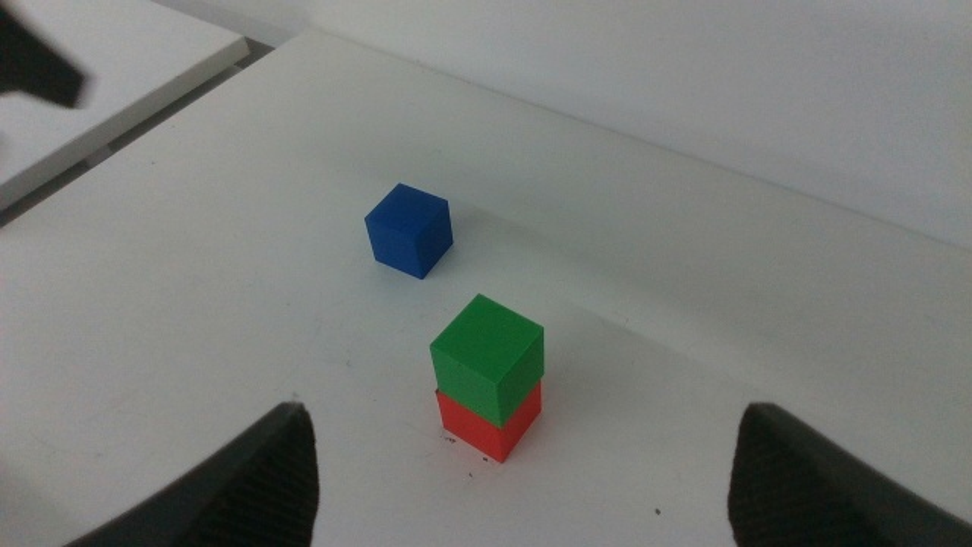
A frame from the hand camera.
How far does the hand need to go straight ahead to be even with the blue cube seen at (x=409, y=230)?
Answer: About 41.6 centimeters.
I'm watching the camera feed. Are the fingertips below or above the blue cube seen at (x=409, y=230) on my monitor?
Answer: The fingertips appear below the blue cube seen at (x=409, y=230) in the photo.
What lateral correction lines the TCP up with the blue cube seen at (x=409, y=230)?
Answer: Estimate: 6.9 centimeters to the left.
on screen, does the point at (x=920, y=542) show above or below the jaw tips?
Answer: The point at (x=920, y=542) appears below the jaw tips in the photo.
